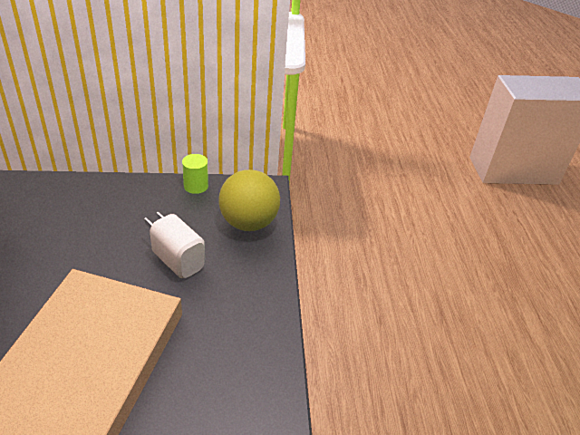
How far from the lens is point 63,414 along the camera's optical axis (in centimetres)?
35.4

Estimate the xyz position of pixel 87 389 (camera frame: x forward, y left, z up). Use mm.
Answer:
(368, 136, -115)

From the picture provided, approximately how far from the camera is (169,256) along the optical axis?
46.3 centimetres

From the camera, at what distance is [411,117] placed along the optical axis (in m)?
2.37

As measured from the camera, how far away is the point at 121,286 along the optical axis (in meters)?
0.44

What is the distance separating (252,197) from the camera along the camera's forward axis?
0.49 meters

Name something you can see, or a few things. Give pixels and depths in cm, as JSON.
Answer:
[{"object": "cylinder", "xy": [195, 173], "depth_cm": 54.7}, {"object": "charger", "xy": [177, 245], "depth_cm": 45.5}, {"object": "ball", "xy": [249, 200], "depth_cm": 49.0}]

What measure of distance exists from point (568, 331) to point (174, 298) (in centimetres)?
143.7

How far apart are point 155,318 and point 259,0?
0.48 metres

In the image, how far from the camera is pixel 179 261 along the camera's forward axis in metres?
0.46

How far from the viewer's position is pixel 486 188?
2.03 metres

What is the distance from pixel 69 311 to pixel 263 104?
1.636 ft

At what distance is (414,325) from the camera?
1.54 metres

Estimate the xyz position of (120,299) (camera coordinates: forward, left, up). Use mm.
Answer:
(428, 131, -64)
